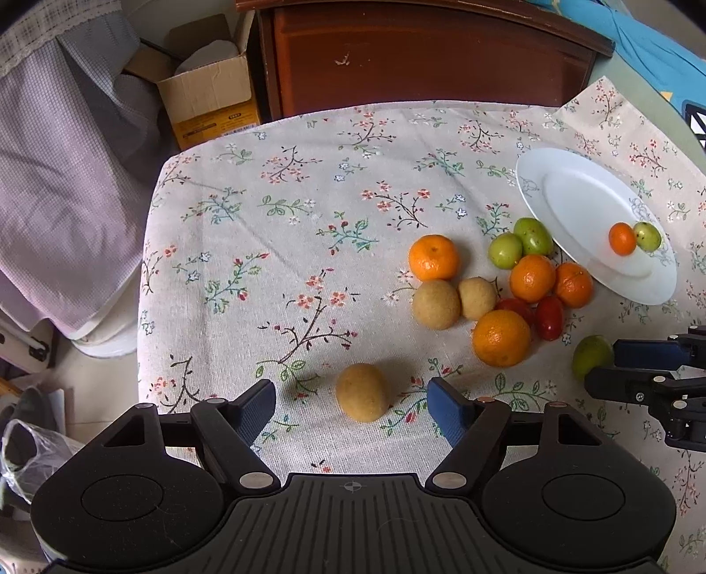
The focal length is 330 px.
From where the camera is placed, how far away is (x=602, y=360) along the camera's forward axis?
155 mm

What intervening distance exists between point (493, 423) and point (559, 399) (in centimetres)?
11.9

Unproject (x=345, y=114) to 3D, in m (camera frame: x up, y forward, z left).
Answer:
(0.203, 0.309, 0.009)

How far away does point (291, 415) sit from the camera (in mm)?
164

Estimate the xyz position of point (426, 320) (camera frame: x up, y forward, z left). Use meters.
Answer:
(-0.009, 0.180, -0.040)

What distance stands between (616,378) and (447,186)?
0.647ft

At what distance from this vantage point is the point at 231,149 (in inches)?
11.10

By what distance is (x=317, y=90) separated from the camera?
11.17 inches

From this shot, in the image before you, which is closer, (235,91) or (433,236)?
(433,236)

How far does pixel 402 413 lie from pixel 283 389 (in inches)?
2.51

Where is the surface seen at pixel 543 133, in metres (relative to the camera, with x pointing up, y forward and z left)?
(0.222, 0.333, -0.246)

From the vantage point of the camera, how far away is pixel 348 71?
0.895ft

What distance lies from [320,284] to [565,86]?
458mm

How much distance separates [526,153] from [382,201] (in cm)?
17.1

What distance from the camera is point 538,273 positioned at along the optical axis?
184 millimetres

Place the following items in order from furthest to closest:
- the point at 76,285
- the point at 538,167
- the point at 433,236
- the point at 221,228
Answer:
1. the point at 76,285
2. the point at 538,167
3. the point at 221,228
4. the point at 433,236

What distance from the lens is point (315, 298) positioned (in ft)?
0.66

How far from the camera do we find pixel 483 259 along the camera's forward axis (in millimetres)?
219

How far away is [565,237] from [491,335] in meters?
0.13

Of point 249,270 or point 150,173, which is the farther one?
point 150,173

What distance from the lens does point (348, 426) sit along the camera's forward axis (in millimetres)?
159

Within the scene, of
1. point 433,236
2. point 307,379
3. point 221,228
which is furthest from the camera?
point 221,228
